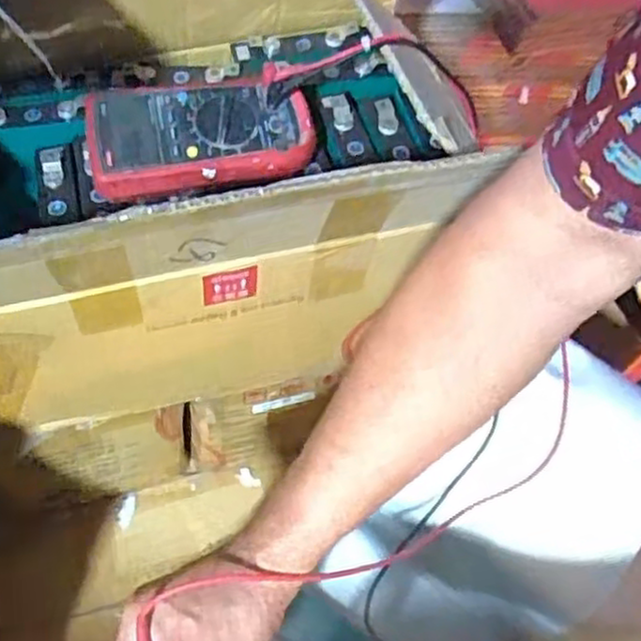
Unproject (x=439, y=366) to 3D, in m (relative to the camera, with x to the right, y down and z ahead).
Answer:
(0.059, 0.022, 0.384)

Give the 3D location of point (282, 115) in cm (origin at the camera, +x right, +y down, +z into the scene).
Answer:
(-3.2, -16.2, 56.7)

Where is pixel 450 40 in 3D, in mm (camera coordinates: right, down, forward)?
(194, -428, 1117)

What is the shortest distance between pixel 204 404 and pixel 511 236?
461mm

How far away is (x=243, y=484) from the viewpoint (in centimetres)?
92.5

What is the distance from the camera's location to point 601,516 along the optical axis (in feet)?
2.158

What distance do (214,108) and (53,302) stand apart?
0.194 metres

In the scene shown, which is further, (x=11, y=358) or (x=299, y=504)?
(x=11, y=358)

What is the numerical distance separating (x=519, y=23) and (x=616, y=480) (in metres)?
0.688

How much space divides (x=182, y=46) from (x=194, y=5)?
4.5 centimetres

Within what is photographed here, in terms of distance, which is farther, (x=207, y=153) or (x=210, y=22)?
(x=210, y=22)

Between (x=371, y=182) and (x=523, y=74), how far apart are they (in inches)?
34.13

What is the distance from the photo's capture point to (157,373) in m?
0.655

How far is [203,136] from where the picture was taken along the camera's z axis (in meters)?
0.546

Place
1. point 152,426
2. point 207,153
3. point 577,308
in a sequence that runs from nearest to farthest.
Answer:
point 577,308 → point 207,153 → point 152,426

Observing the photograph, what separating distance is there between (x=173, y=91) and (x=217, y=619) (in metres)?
0.377

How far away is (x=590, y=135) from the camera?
31.6 centimetres

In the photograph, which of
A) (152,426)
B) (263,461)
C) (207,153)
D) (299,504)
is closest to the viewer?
(299,504)

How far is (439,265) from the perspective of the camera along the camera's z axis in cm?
37.8

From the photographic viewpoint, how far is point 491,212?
0.363 m

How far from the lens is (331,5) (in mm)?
674

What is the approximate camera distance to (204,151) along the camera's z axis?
0.541m

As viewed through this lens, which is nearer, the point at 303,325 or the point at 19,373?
the point at 19,373
